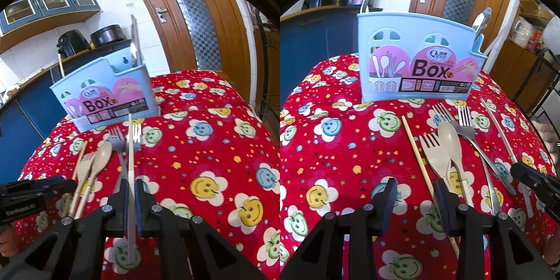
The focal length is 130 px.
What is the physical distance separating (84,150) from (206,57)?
1322 mm

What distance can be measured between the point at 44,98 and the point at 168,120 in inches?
26.43

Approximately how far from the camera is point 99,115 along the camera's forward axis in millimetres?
245

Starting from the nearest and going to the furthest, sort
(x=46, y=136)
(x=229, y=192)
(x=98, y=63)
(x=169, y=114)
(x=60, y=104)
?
(x=229, y=192) → (x=98, y=63) → (x=169, y=114) → (x=46, y=136) → (x=60, y=104)

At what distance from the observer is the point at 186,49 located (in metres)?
0.988

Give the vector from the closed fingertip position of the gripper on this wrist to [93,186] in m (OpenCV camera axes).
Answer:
(-0.055, 0.017, 0.036)

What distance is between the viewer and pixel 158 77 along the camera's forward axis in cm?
38.7

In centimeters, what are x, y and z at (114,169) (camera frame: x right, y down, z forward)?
(-3.4, 4.1, 17.4)

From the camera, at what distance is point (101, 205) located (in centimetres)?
14.0

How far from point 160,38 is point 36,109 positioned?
3.968 feet

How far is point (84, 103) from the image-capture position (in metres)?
0.226

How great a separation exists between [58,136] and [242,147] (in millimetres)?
442

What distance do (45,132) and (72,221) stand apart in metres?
0.704

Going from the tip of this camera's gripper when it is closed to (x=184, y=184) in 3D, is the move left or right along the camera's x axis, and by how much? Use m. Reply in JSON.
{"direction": "right", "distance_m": 0.055}

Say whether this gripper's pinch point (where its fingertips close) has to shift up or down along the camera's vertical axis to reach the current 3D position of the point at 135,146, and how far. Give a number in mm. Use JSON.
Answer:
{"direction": "up", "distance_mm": 37}

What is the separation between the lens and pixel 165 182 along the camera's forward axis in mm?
137

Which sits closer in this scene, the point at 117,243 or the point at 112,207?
the point at 112,207

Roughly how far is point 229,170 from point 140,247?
0.117 meters

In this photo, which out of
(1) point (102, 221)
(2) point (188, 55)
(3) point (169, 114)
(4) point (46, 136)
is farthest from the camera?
(2) point (188, 55)

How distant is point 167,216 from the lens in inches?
2.75

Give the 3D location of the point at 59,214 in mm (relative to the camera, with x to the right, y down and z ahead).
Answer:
(-113, 104, 139)

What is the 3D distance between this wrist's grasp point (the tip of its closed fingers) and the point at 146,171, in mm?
35

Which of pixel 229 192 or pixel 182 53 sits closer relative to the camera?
pixel 229 192

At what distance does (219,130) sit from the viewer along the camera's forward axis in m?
0.160

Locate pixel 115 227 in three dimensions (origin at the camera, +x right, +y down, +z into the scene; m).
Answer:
(-0.013, 0.050, 0.063)

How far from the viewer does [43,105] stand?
21.57 inches

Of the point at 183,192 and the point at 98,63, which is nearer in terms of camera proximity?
the point at 183,192
